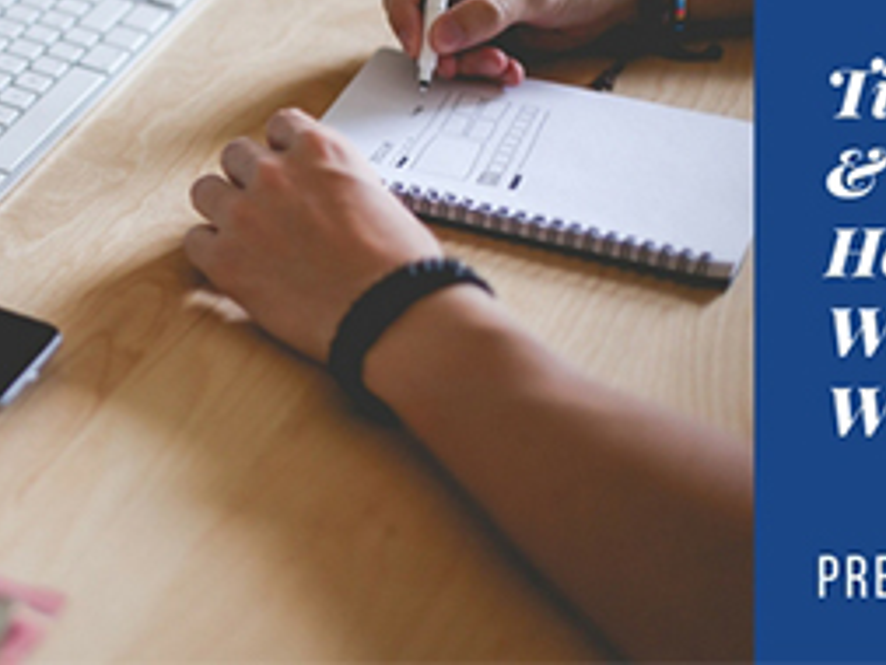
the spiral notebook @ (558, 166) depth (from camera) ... 1.4 m
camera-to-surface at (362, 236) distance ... 1.3 m
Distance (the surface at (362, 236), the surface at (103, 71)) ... 0.2 m
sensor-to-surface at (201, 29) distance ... 1.5 m
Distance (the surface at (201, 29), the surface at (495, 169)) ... 0.2 m
